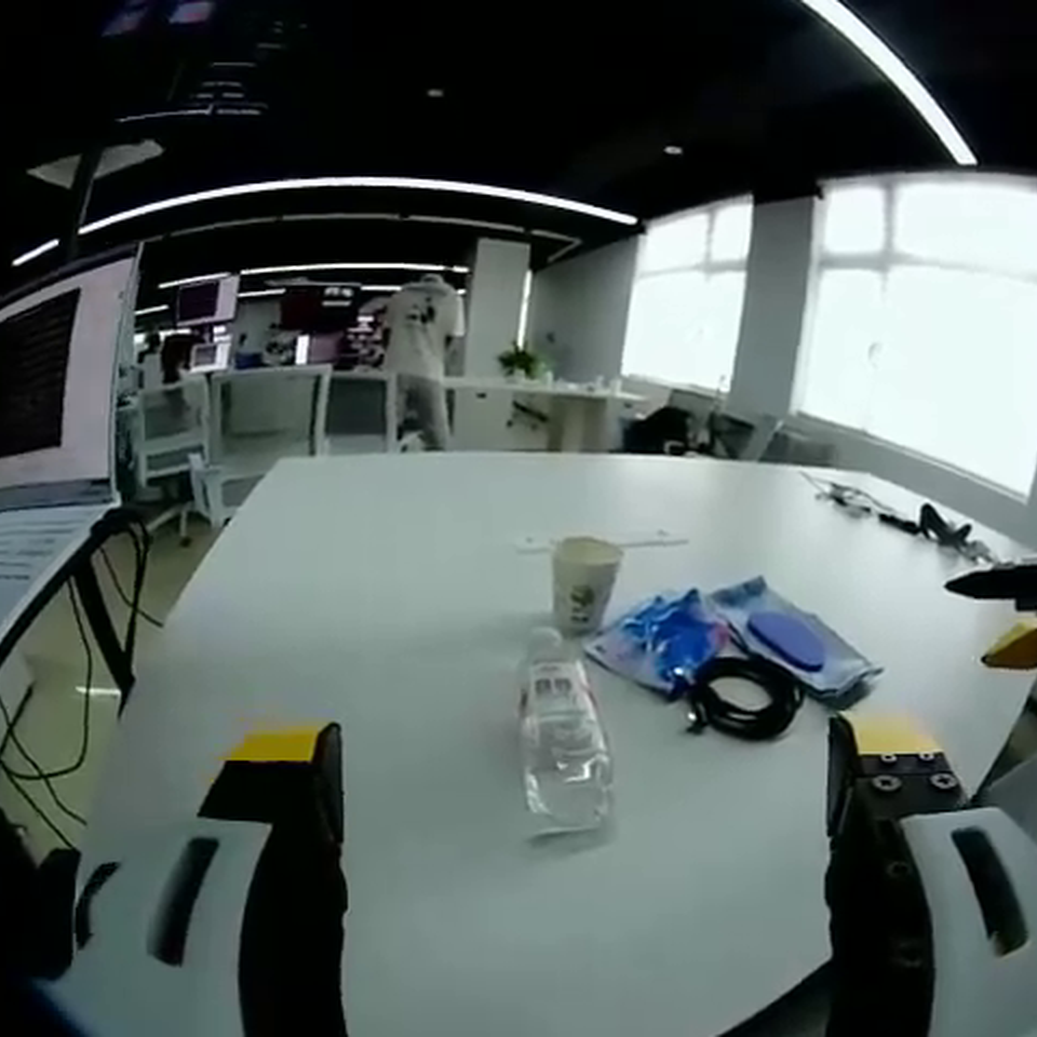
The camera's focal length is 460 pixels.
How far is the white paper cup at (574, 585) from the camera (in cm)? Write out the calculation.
True size ≈ 5.6 cm
Opposite edges: (554, 585), (612, 585)
Apparent size = 612 − 554 = 58 px
Distance = focal length × true size ÷ apparent size = 460 × 5.6 ÷ 58 = 44.4 cm
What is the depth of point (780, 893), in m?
0.20
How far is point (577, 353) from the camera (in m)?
5.42
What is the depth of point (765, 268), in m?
2.72
